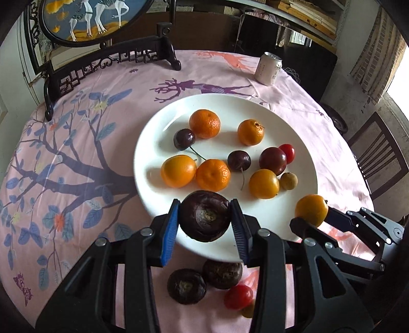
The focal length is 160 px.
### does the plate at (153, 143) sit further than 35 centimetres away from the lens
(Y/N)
N

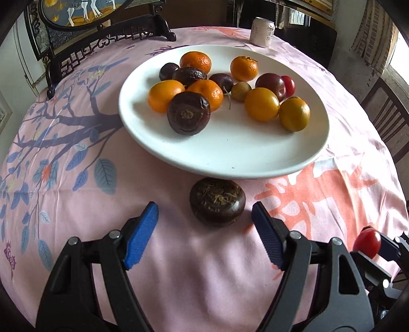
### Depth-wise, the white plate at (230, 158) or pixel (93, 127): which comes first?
the white plate at (230, 158)

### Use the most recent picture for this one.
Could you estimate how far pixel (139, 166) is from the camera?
approx. 14.0 centimetres

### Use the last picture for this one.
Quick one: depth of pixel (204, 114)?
approx. 13.2 centimetres

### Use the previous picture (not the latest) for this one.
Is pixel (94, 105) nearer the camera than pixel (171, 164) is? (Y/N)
N

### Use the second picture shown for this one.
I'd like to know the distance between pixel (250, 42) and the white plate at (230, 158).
approx. 42.0 centimetres

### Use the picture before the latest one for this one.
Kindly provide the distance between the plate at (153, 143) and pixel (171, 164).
approx. 5.4 centimetres

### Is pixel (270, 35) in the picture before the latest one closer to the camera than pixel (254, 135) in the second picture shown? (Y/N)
N

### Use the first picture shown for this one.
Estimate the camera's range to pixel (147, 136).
approx. 19.3 centimetres

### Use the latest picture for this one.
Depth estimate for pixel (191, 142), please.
approx. 14.4 centimetres

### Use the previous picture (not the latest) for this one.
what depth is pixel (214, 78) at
approx. 36.2 centimetres

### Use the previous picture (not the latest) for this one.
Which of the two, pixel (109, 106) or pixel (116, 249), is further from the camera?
pixel (109, 106)

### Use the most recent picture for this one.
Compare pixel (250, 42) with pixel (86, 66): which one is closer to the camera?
pixel (86, 66)

